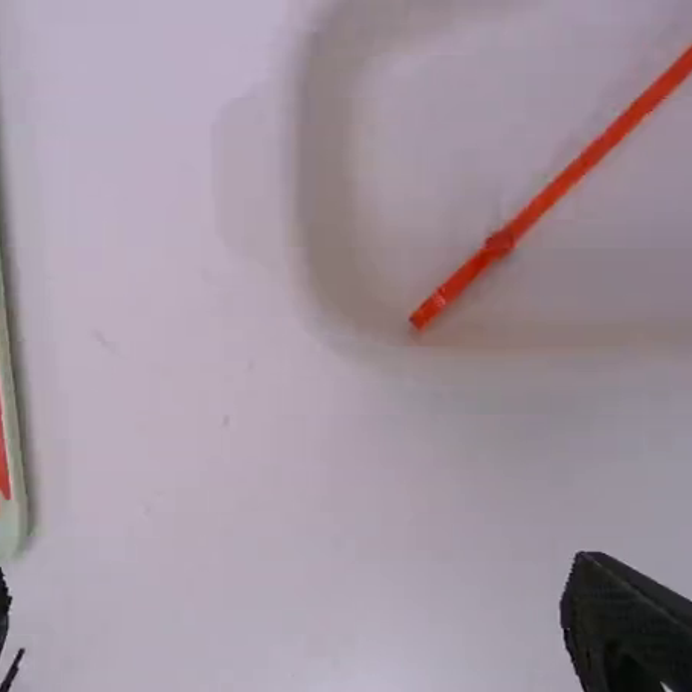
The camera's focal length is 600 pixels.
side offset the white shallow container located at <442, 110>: 5.8 cm right
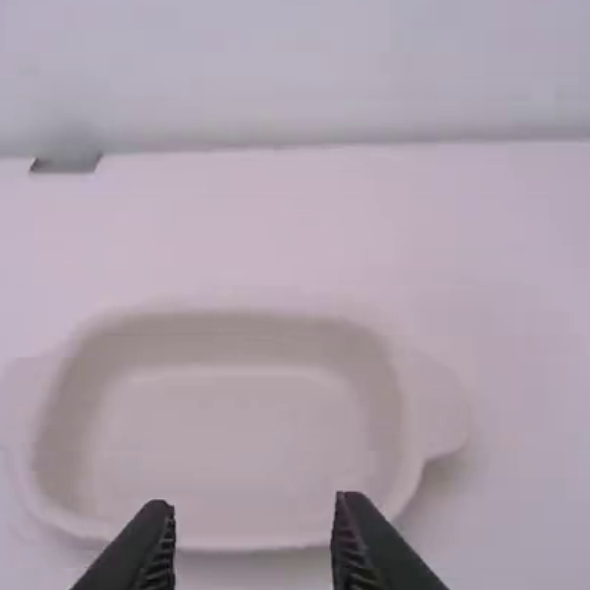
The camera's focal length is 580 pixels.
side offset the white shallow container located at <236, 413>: 1.1 cm left
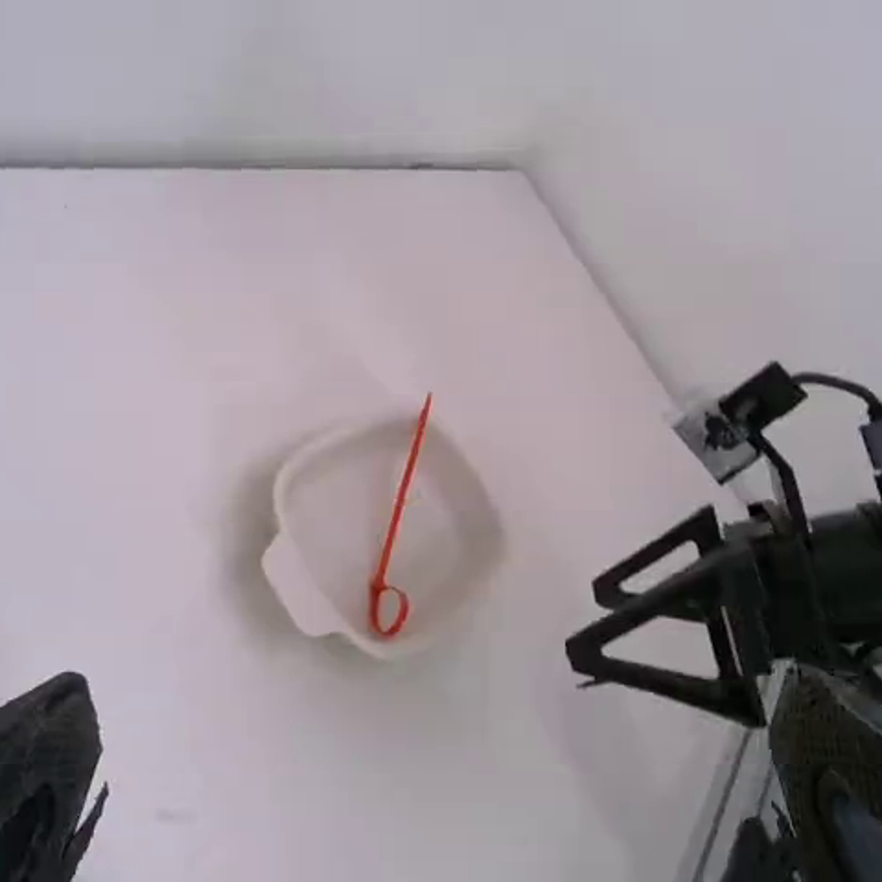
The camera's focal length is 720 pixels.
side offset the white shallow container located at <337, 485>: 6.8 cm left
